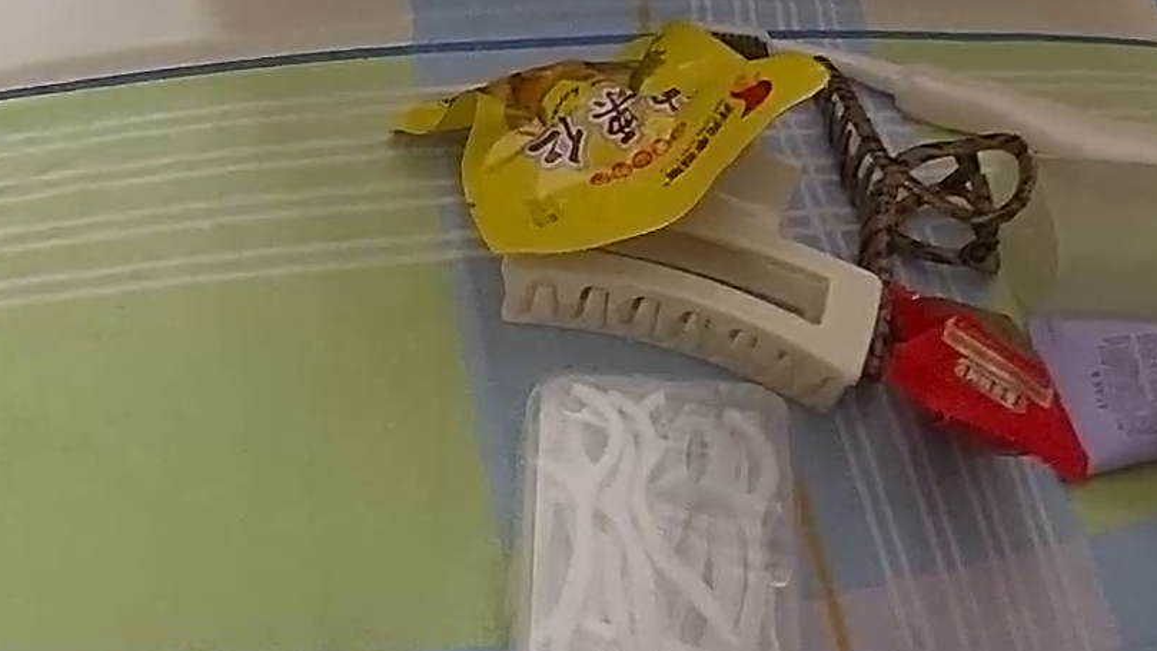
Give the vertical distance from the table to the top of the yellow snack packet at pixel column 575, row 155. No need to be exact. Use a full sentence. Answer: The top of the yellow snack packet at pixel column 575, row 155 is 6 cm above the table.
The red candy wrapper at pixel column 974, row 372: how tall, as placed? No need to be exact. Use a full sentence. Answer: The red candy wrapper at pixel column 974, row 372 stands 4 cm high.
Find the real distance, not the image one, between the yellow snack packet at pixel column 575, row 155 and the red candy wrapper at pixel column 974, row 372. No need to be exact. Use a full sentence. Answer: The estimated distance from the red candy wrapper at pixel column 974, row 372 to the yellow snack packet at pixel column 575, row 155 is 10 cm.
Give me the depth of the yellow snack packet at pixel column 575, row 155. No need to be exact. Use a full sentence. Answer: The camera sees the yellow snack packet at pixel column 575, row 155 at a depth of 24 cm.
